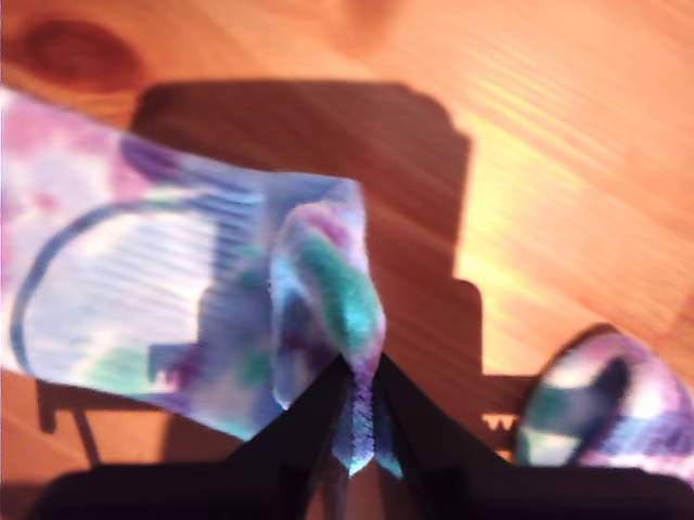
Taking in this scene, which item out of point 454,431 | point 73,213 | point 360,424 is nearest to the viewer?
point 454,431

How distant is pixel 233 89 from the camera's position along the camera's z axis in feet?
0.463

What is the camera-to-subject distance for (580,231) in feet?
0.463

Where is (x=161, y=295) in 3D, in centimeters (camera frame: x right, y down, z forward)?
(-5.4, 1.0, 14.0)

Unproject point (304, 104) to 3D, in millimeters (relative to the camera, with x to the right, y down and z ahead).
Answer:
(-14, -44, 141)

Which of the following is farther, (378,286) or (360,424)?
(378,286)

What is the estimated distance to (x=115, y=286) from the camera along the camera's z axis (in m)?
0.139

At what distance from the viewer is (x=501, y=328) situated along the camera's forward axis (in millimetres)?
144

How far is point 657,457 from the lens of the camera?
125 mm

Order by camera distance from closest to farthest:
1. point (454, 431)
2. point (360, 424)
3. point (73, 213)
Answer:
1. point (454, 431)
2. point (360, 424)
3. point (73, 213)

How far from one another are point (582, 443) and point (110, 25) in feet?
0.572

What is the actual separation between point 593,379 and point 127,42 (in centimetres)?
16.0

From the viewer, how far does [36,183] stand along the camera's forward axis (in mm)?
135

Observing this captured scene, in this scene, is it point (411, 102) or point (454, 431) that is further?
point (411, 102)

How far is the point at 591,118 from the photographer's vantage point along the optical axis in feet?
0.455

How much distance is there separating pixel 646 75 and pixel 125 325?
162mm

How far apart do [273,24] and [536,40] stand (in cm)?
7.3

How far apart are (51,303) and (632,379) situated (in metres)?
0.158

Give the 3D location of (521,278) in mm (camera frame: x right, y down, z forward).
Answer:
(48, 6, 143)

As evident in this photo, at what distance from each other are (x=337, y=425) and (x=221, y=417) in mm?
61

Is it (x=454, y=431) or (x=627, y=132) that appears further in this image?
(x=627, y=132)

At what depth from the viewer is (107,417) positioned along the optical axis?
0.494 feet

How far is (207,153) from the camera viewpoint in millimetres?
143
